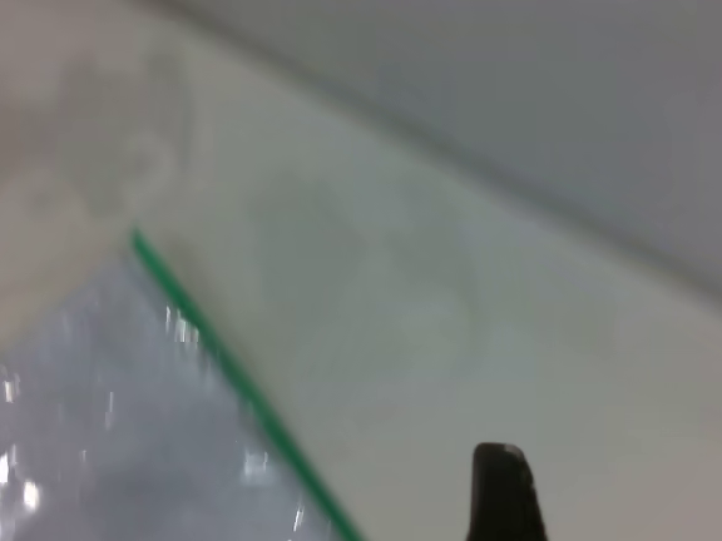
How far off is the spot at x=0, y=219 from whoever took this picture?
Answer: 57 cm
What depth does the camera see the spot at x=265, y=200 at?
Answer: 57 cm
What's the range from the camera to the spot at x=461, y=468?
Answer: 47 cm
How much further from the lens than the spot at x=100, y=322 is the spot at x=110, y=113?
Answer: 9 cm
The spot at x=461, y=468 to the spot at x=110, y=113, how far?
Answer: 39 cm
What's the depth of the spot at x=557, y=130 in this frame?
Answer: 50 cm
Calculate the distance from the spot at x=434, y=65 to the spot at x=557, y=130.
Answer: 10 cm
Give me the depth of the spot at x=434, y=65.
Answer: 53 cm
